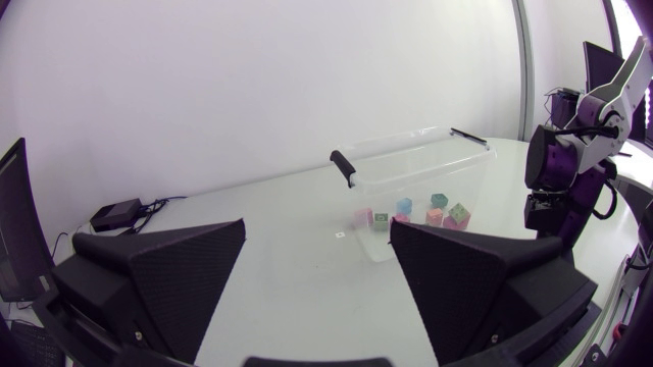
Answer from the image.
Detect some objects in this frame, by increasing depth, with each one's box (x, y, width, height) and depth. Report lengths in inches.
clear plastic bin: [331, 127, 165, 135]; 11.8 in
blue cube: [397, 198, 15, 17]; 13.2 in
green cube: [373, 213, 16, 17]; 13.6 in
green cube: [431, 194, 17, 15]; 13.8 in
pink cube: [425, 208, 18, 19]; 14.5 in
green cube: [448, 203, 22, 21]; 15.0 in
pink cube: [443, 214, 27, 16]; 15.2 in

